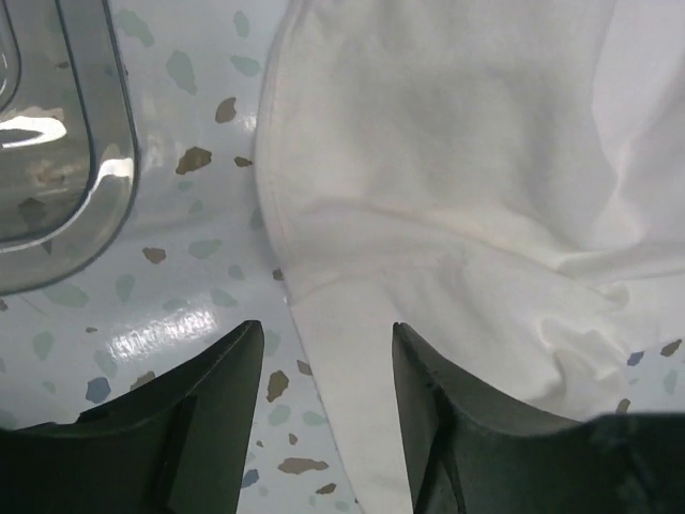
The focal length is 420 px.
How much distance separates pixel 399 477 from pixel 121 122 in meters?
0.270

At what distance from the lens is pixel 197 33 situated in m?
0.194

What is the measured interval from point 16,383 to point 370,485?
8.51 inches

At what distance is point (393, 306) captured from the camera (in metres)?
0.250

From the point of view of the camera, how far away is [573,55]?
0.776ft

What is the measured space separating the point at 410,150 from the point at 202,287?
13.5 centimetres

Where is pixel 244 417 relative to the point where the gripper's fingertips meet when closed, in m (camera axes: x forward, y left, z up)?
(-0.026, 0.023, -0.021)

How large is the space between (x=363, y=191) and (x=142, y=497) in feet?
0.614

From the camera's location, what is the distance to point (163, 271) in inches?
8.50

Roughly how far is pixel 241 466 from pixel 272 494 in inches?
6.82

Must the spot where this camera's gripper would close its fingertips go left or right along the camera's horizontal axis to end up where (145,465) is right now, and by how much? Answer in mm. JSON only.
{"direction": "left", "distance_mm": 22}

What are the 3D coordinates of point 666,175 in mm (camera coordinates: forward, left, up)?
(271, -208, 56)

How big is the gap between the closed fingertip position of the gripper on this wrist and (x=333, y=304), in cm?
9.3

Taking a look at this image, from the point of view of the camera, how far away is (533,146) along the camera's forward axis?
245 millimetres

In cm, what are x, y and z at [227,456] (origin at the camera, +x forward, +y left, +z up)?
(10.3, 3.0, -4.9)

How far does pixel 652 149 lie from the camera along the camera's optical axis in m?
0.264

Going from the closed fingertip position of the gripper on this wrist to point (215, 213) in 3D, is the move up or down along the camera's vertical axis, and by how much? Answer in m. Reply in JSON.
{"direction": "up", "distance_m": 0.049}

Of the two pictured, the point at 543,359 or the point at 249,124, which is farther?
the point at 543,359

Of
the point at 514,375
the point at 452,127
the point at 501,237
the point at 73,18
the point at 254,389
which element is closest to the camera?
the point at 254,389

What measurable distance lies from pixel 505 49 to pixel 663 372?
0.267m

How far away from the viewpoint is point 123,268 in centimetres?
21.1

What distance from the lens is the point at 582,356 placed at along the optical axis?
292mm

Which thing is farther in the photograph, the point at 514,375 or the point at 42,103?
the point at 514,375

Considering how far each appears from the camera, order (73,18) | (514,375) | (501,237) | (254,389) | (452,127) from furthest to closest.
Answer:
(514,375) → (501,237) → (452,127) → (73,18) → (254,389)

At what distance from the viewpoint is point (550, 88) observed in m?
0.239

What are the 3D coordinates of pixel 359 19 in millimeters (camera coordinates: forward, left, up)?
(207, -5, 121)

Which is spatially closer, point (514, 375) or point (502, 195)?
point (502, 195)
